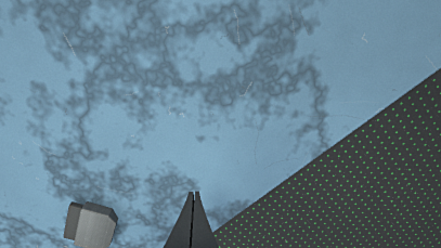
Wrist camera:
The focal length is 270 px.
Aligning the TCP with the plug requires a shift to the left.
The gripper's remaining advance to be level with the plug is 3.4 centimeters.
